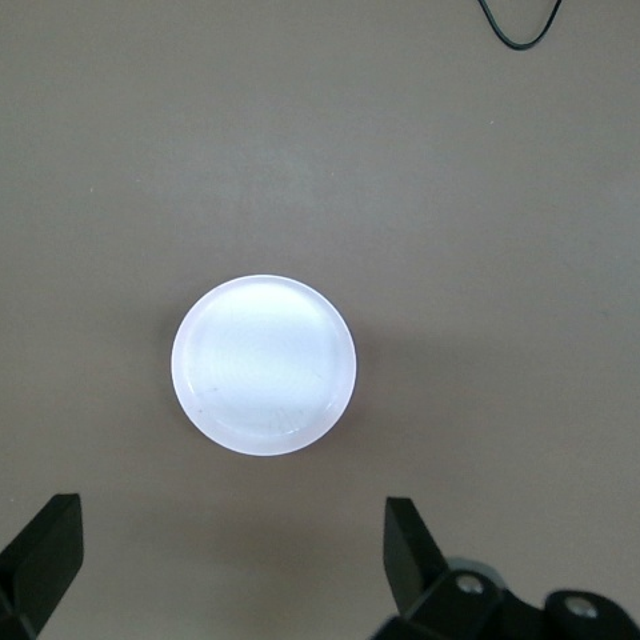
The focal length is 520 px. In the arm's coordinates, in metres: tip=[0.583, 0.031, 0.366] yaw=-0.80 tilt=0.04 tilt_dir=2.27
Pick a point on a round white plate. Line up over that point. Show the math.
Round white plate: pixel (264, 350)
Where the gripper would land: (274, 340)
Error right in the picture: about -0.010 m
Error up in the picture: about -0.009 m
Picture right, in the arm's axes = (cos(yaw), sin(yaw)) = (cos(-0.80), sin(-0.80)) = (0.697, -0.717)
Picture up, in the arm's axes = (-sin(yaw), cos(yaw)) = (0.717, 0.697)
Move = error right * picture right + error up * picture up = -0.010 * (0.697, -0.717) + (-0.009) * (0.717, 0.697) = (-0.013, 0.001) m
New position = tip + move = (0.583, 0.031) + (-0.013, 0.001) = (0.570, 0.032) m
Distance to move = sqrt((-0.013)^2 + 0.001^2) = 0.013 m
Already lined up (within 0.02 m)? 0.013 < 0.02, so yes
